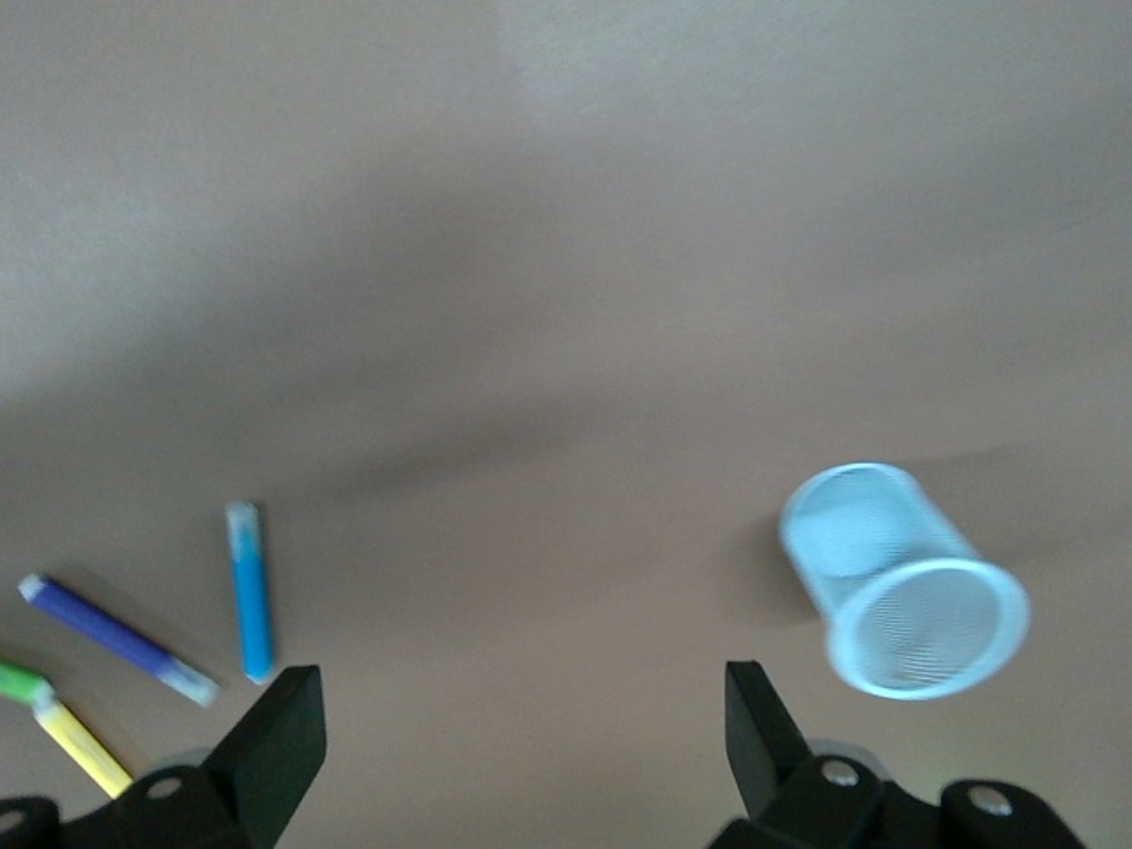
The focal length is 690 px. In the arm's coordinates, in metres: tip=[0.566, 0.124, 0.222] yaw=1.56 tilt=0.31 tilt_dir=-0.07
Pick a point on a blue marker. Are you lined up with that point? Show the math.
Blue marker: at (250, 593)
Going straight down, the gripper lands at: (552, 361)
Error right in the image ≈ -0.191 m
Error up in the image ≈ -0.146 m
Image right, in the arm's axes = (cos(yaw), sin(yaw)) = (cos(1.56), sin(1.56)) = (0.011, 1.000)
Image up, in the arm's axes = (-sin(yaw), cos(yaw)) = (-1.000, 0.011)
Move = error right * image right + error up * image up = -0.191 * (0.011, 1.000) + (-0.146) * (-1.000, 0.011) = (0.144, -0.193) m
Goal = tip + move = (0.566, 0.124) + (0.144, -0.193) = (0.710, -0.069) m
Distance to move = sqrt(0.144^2 + (-0.193)^2) = 0.241 m
Lined up (within 0.02 m)? 0.241 >= 0.02, so no
